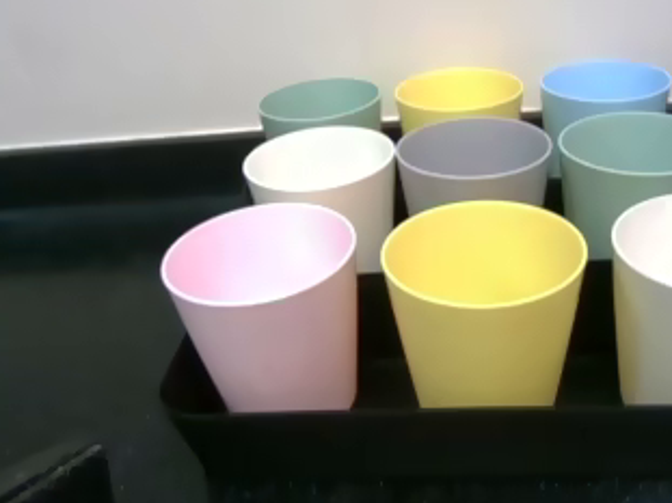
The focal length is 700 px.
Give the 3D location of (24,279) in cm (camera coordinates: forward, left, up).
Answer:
(48.8, 20.5, -1.9)

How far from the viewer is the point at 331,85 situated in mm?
493

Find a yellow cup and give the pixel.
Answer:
(485, 296)

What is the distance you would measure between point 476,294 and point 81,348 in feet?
0.75

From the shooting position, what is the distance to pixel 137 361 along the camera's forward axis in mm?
386

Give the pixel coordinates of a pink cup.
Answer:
(264, 301)

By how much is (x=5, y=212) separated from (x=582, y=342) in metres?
0.46

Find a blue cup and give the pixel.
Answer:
[606, 89]

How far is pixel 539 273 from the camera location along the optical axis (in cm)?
28.2

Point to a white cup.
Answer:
[320, 182]

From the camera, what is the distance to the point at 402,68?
0.52 meters

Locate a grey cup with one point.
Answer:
[474,165]

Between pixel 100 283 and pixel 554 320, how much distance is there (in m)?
0.32

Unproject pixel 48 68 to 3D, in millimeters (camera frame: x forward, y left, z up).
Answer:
(542, 208, 134)

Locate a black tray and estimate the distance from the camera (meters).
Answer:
(487, 437), 0.265 meters

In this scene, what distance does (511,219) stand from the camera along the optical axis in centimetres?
29.0

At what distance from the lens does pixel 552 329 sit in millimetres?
256

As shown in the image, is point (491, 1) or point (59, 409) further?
point (491, 1)

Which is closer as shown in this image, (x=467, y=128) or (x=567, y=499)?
(x=567, y=499)

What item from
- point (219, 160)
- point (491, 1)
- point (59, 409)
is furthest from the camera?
point (219, 160)

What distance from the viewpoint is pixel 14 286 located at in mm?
481

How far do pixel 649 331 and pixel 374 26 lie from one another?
332 millimetres

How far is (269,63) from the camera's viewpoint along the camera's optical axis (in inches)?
20.66
